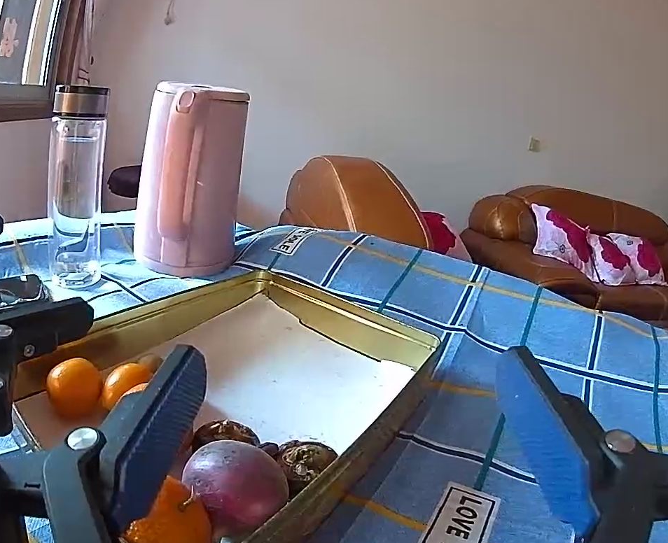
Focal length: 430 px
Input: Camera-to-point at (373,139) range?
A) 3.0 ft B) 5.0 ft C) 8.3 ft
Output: C
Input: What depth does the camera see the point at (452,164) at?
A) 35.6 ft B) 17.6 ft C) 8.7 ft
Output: C
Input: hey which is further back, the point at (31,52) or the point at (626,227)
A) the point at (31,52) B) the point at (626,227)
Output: B
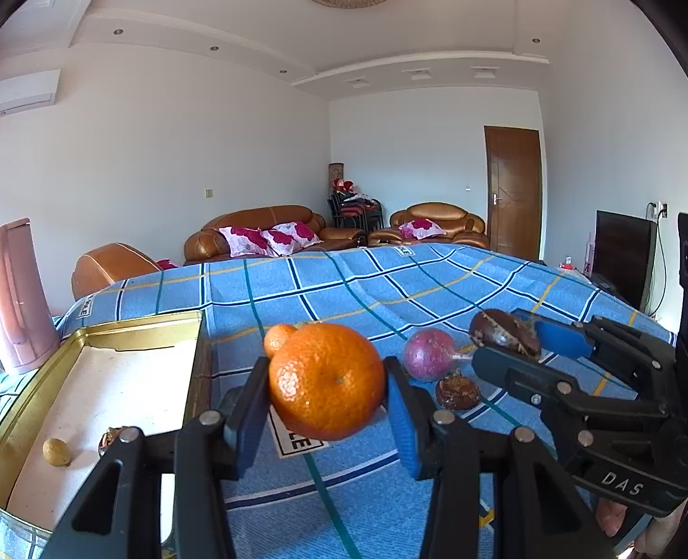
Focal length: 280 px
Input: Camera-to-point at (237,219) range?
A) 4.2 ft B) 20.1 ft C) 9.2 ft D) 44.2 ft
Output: C
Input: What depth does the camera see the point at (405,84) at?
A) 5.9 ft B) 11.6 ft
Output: B
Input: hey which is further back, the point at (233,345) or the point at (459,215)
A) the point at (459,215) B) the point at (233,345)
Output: A
